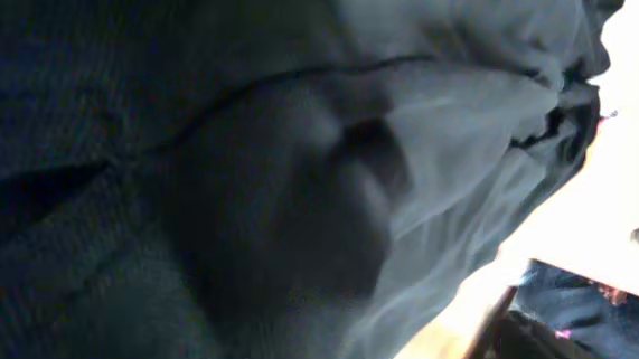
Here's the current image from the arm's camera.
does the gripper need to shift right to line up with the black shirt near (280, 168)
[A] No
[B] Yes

[A]

